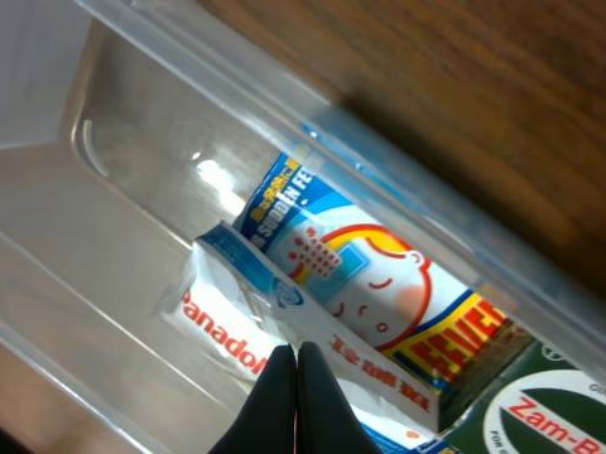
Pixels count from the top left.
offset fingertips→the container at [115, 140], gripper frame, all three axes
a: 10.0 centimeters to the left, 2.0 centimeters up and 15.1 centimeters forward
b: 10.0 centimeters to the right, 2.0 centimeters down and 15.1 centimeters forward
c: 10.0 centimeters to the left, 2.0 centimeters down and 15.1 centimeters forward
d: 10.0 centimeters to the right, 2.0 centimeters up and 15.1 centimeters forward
a: 10.0 centimeters to the left, 2.0 centimeters up and 15.1 centimeters forward
